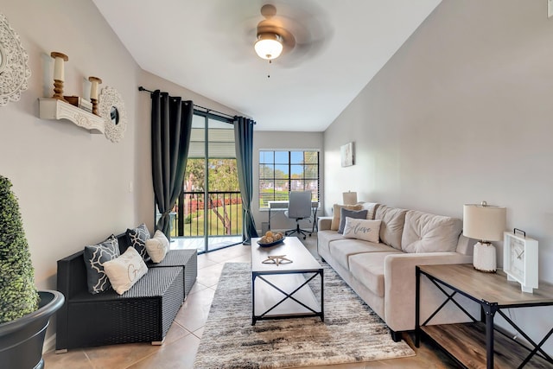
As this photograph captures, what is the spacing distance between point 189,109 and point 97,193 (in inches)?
75.5

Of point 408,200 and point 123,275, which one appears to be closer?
point 123,275

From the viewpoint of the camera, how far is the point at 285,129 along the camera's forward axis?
19.3ft

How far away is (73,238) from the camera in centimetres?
201

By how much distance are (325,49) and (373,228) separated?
2.29 m

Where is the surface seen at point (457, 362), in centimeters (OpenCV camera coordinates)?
(111, 109, 146)

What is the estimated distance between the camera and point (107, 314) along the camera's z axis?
1.78 meters

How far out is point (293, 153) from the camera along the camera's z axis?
6125mm

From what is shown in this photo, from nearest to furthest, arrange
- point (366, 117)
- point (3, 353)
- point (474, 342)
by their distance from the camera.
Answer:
1. point (3, 353)
2. point (474, 342)
3. point (366, 117)

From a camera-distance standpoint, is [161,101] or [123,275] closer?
[123,275]

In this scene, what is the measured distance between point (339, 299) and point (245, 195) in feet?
9.18

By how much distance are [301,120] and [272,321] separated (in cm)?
417

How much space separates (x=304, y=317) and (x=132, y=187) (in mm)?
2563

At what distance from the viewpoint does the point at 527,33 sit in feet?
5.47

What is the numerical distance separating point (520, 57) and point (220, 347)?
3.04 metres

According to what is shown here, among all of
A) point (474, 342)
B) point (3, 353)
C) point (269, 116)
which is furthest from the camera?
point (269, 116)

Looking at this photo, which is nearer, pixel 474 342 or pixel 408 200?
pixel 474 342

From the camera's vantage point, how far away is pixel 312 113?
4945 mm

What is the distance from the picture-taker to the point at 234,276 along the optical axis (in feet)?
10.2

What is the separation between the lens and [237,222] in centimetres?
508

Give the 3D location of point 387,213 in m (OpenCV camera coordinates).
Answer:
(1.43, 0.38, 3.08)

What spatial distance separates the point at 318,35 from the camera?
2.65 meters

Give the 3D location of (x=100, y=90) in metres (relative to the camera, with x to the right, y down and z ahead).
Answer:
(-1.77, -0.95, 2.41)
